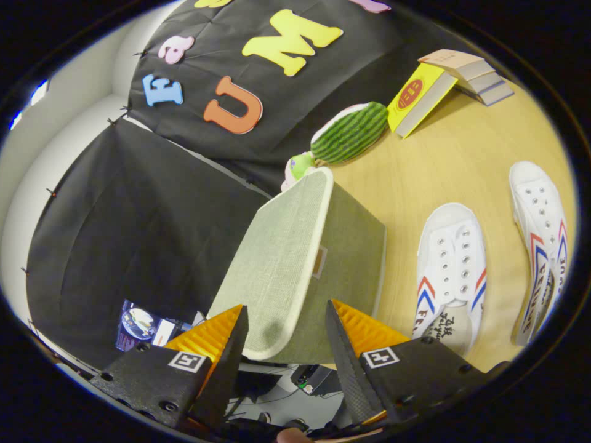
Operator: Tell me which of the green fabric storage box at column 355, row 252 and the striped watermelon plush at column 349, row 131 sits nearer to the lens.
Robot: green fabric storage box
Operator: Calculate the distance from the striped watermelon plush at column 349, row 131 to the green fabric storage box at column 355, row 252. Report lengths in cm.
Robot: 42.6
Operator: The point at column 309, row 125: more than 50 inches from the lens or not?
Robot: Nope.
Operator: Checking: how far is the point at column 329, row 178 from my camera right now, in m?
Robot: 0.233
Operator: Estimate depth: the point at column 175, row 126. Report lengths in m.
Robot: 0.996
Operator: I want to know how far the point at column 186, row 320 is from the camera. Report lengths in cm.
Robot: 95.0
